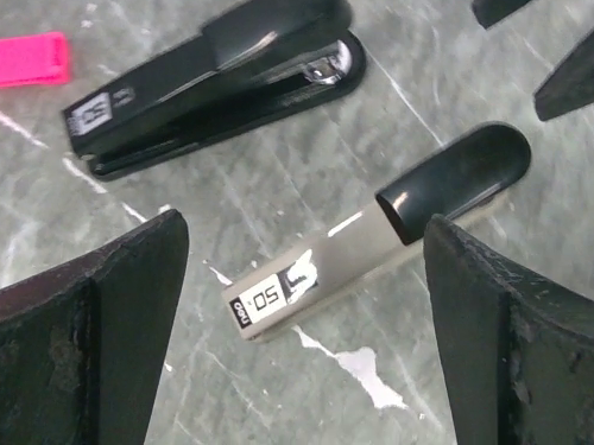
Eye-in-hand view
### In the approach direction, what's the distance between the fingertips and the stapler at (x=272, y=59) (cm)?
It's 9.7 cm.

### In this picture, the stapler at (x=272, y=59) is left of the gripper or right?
Left, that's it.

